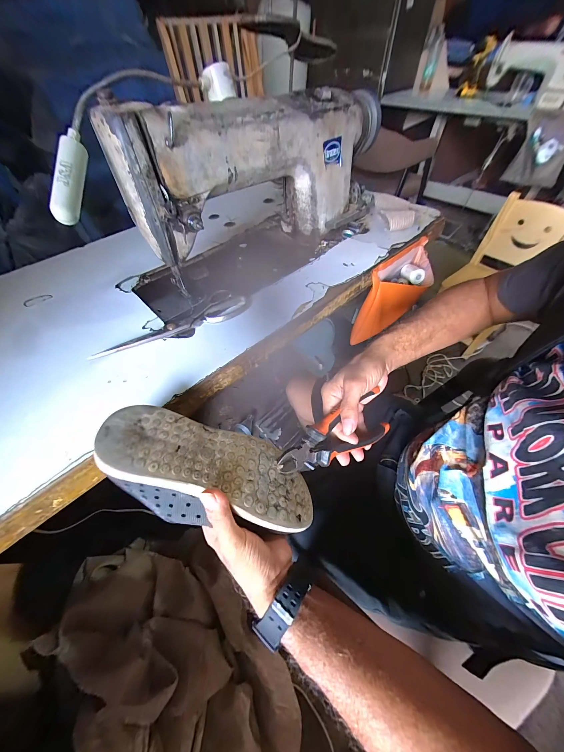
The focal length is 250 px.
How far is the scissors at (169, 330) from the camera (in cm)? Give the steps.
Edge pixels: (91, 360), (240, 296)
Actual size across the view ≈ 26.2 cm
Size in the image = √((240 - 91)² + (360 - 296)²) = 162 px
Depth = focal length × actual size / size in the image = 250 × 26.2 / 162 = 40.4 cm
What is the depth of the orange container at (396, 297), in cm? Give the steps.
Edge pixels: (426, 237), (351, 345)
Actual size across the view ≈ 31.1 cm
Size in the image = √((426 - 351)² + (345 - 237)²) = 131 px
Depth = focal length × actual size / size in the image = 250 × 31.1 / 131 = 59.4 cm
